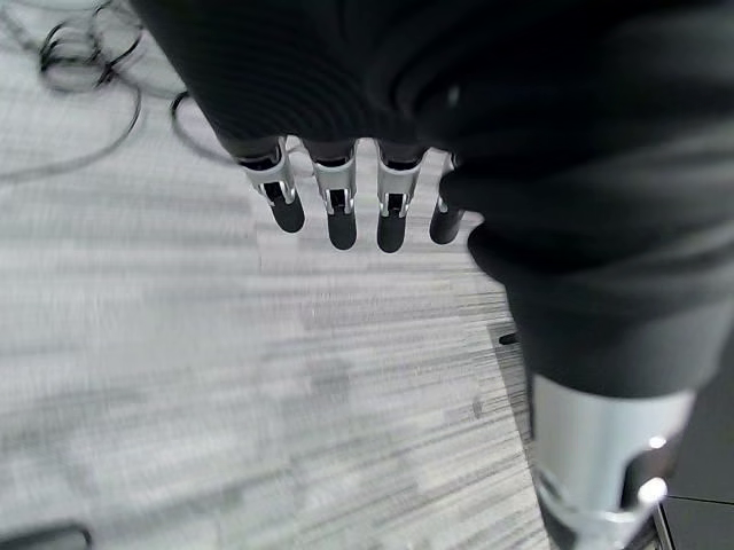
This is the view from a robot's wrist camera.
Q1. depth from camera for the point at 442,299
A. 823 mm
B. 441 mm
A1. A

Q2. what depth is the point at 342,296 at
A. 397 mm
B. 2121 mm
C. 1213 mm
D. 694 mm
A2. D

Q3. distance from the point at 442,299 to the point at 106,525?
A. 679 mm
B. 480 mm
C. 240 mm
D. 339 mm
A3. A

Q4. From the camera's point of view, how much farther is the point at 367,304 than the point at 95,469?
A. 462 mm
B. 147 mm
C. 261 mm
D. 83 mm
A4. C

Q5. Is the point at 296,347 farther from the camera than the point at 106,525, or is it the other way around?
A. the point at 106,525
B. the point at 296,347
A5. B

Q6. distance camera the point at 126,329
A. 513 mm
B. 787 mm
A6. A

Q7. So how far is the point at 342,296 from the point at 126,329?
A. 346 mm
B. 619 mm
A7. A

